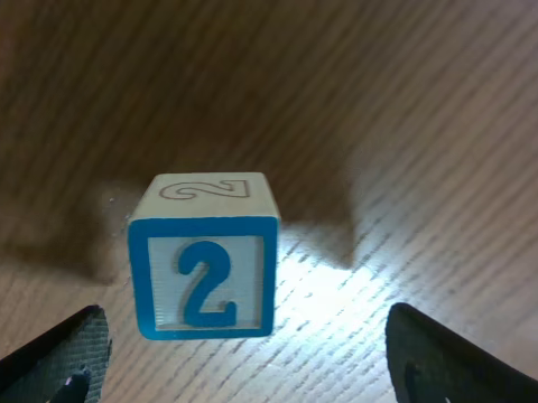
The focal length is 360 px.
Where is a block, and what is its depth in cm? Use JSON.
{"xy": [204, 224], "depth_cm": 6.9}
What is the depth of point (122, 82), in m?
0.089
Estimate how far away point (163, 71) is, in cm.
8.9
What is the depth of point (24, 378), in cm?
6.4
